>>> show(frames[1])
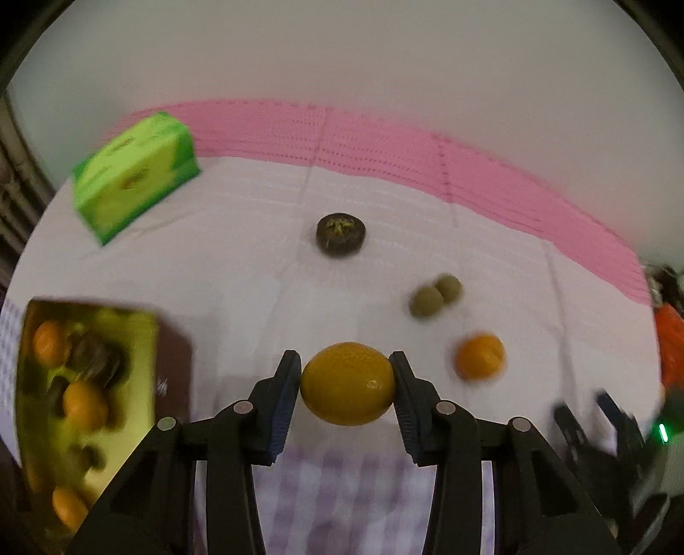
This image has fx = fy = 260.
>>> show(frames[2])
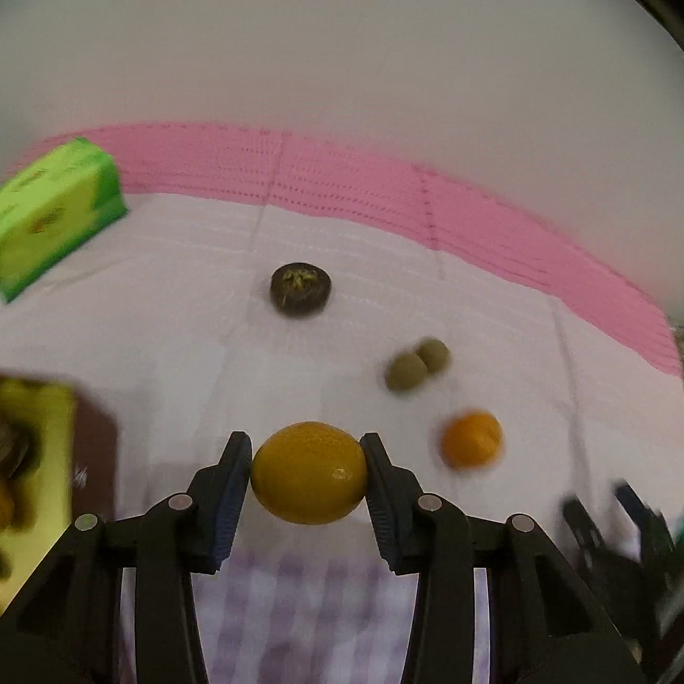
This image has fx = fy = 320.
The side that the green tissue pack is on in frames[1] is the left.
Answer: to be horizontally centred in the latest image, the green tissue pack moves right.
